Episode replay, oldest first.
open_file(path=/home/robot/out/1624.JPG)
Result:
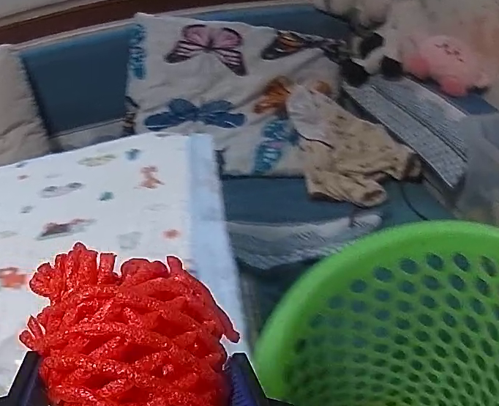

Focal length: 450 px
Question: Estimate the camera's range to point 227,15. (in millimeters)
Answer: 1283

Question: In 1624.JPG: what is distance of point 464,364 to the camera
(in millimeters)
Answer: 368

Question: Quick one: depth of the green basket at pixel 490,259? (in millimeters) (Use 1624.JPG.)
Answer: 319

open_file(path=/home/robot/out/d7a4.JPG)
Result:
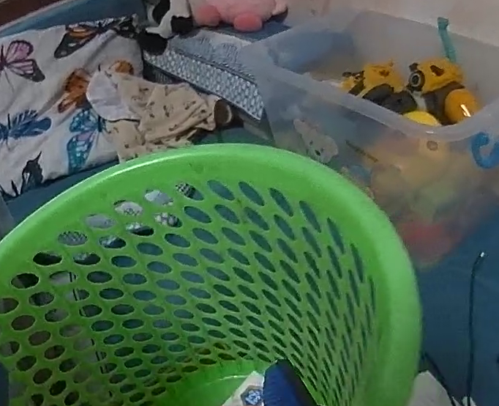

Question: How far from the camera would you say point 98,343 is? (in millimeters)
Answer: 338

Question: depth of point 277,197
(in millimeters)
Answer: 283

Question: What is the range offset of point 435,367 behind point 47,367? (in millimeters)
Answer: 210

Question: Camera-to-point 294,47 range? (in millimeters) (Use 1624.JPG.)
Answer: 1210

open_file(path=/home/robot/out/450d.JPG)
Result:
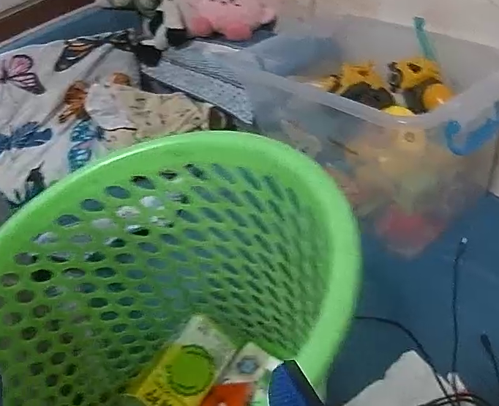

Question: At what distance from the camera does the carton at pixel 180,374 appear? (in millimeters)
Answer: 360

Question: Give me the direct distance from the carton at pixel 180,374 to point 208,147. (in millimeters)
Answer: 190

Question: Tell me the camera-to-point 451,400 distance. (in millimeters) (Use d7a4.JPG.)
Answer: 461

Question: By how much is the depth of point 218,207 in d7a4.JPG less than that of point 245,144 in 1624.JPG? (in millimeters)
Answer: 799

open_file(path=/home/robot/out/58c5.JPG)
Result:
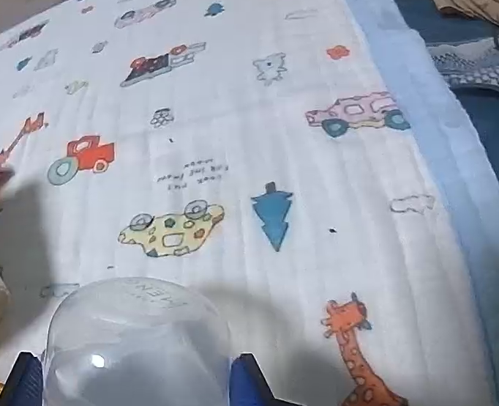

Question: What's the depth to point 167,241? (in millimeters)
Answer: 193

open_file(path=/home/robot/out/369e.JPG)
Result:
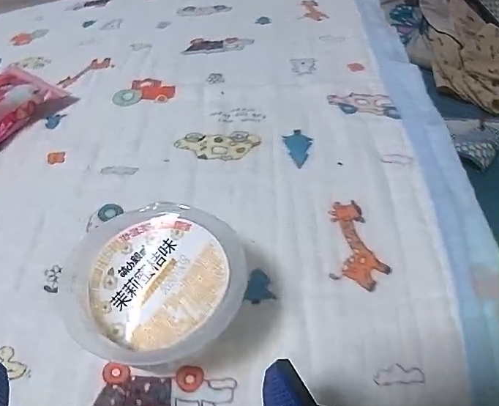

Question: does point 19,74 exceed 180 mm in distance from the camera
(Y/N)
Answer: Y.

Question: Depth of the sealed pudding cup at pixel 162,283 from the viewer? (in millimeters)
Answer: 166

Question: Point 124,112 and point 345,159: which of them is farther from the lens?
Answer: point 124,112

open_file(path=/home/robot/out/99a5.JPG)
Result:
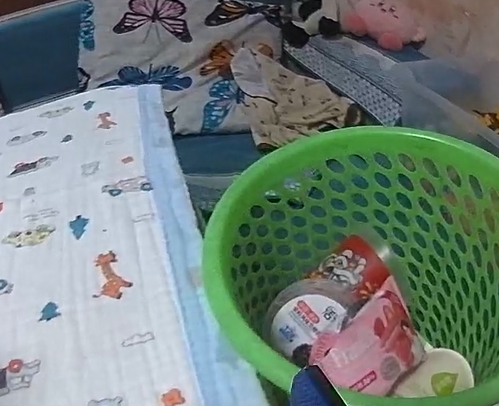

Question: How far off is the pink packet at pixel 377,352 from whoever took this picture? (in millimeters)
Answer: 293

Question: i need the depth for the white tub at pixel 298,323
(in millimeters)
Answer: 367

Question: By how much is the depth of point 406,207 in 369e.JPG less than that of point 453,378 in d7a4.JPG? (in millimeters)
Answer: 260

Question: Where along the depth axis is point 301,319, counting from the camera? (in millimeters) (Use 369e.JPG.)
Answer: 181

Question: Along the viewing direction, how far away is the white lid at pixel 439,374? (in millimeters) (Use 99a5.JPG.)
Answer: 322

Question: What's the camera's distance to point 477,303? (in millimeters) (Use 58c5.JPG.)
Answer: 145

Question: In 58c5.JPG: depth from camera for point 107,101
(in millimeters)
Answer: 272

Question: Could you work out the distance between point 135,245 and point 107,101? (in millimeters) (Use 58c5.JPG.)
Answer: 120

